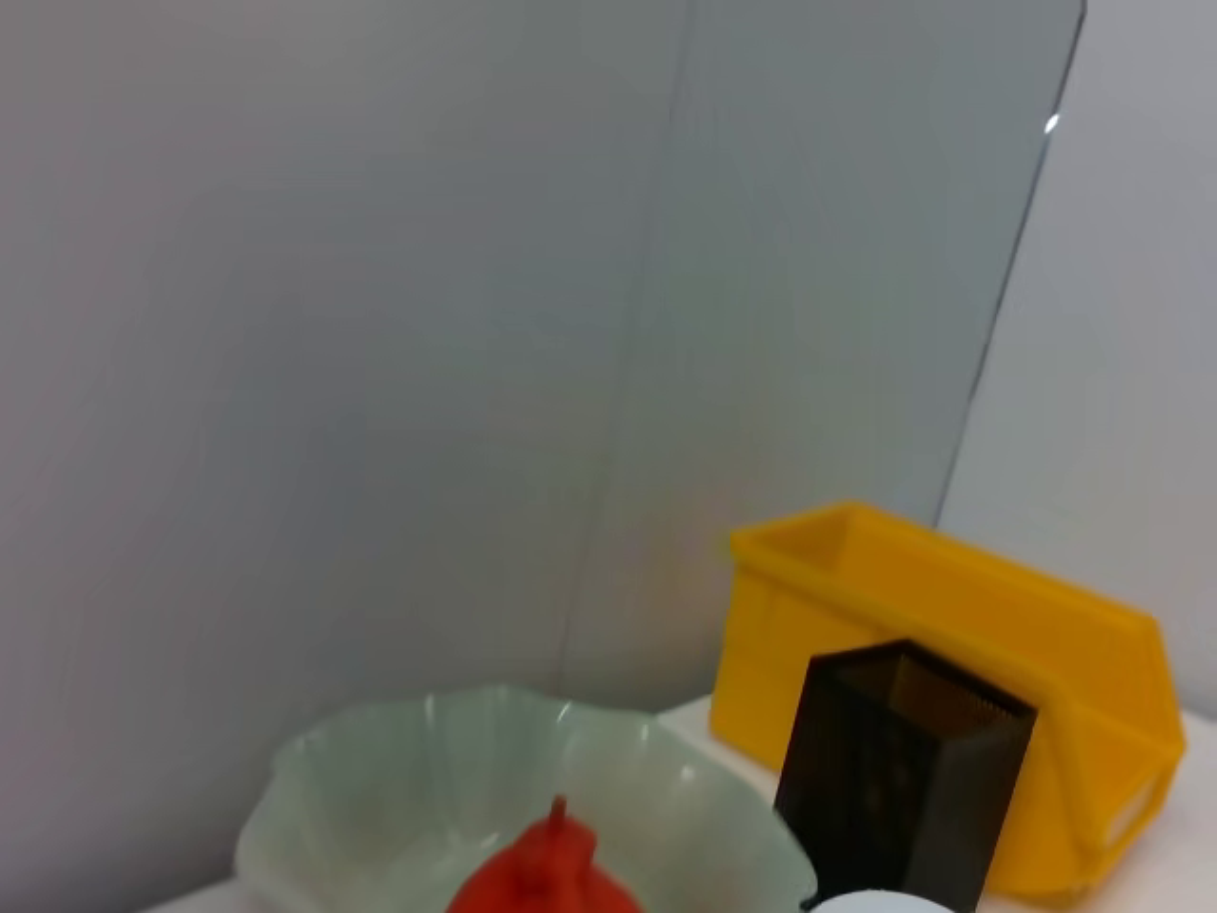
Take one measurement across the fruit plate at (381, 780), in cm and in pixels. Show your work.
True size: about 20.4 cm
Edge pixels: (263, 799), (771, 799)
Size in pixels = 771 - 263 = 508 px
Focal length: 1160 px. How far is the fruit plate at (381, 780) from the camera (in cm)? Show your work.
Distance from the camera = focal length * true size / size in pixels = 1160 * 20.4 / 508 = 46.6 cm
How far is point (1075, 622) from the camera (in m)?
0.62
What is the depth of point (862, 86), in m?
0.67
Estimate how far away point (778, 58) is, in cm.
60.5
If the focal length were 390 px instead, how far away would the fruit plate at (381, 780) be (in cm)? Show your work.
Distance from the camera = focal length * true size / size in pixels = 390 * 20.4 / 508 = 15.7 cm
